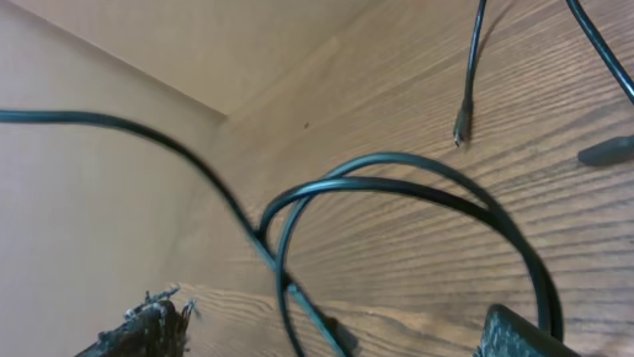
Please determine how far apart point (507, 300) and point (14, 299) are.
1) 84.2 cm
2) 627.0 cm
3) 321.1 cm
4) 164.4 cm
1)
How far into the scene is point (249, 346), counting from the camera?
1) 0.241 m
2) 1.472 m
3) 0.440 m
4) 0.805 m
3)
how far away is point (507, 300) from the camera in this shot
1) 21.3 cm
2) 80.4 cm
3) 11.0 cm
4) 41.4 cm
1)
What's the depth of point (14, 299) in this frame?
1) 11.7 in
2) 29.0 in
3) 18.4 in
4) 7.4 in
2)
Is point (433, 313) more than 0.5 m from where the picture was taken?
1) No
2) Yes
1)
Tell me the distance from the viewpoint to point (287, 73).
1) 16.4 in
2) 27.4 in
2)
